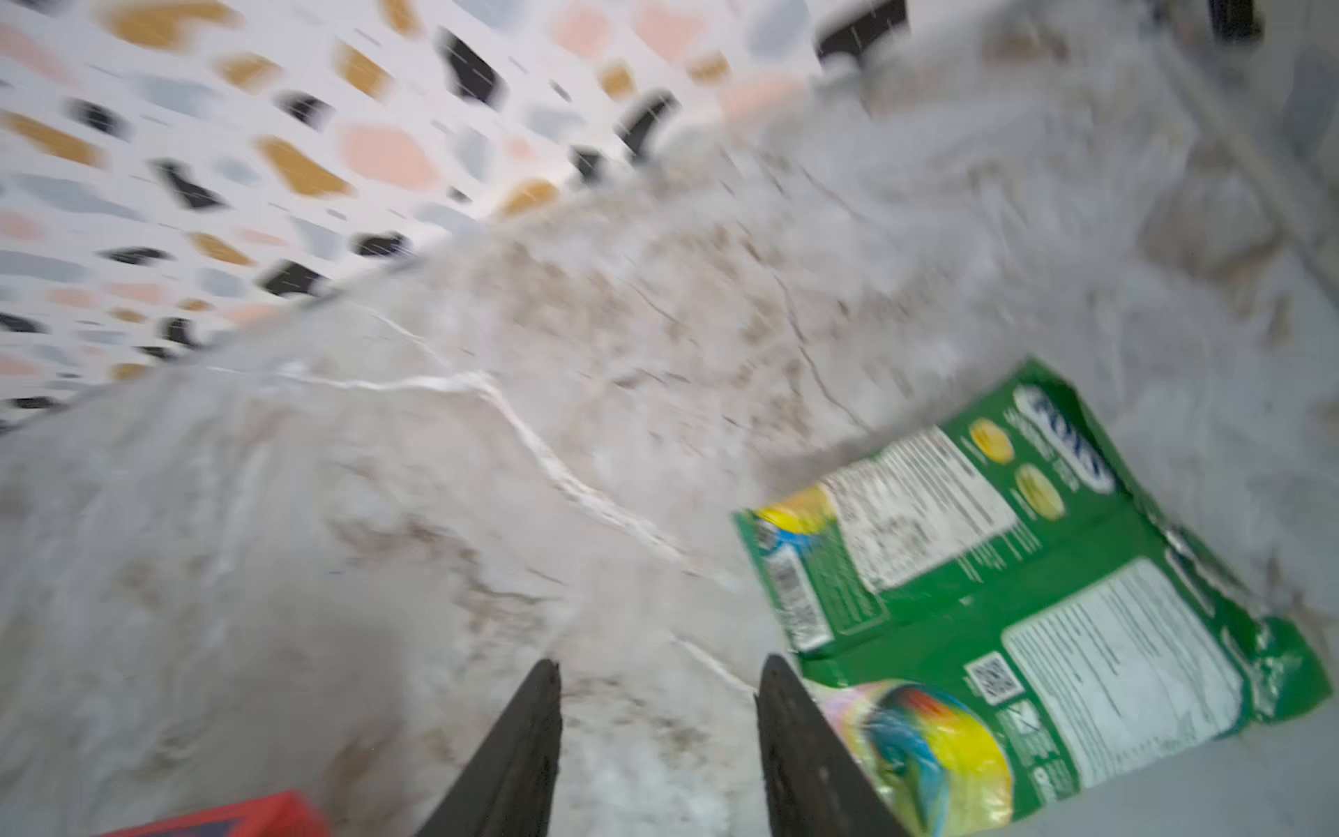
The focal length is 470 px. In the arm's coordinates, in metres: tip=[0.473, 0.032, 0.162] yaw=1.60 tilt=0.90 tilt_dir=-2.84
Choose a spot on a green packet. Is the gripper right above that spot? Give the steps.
Green packet: pixel (1029, 640)
Spot straight below the gripper: (760, 650)
Gap right in the image ~ 0.096 m
Gap up in the image ~ 0.006 m
Image right, in the arm's axes = (cos(yaw), sin(yaw)) = (cos(1.60), sin(1.60)) = (-0.029, 1.000)
Image up, in the arm's axes = (-sin(yaw), cos(yaw)) = (-1.000, -0.029)
Move = gap right * image right + gap up * image up = 0.096 * (-0.029, 1.000) + 0.006 * (-1.000, -0.029) = (-0.009, 0.096) m
New position = tip + move = (0.473, 0.032) + (-0.009, 0.096) = (0.464, 0.128) m
Distance to move = sqrt((-0.009)**2 + 0.096**2) = 0.096 m
Lined up (within 0.02 m)? 0.096 >= 0.02, so no
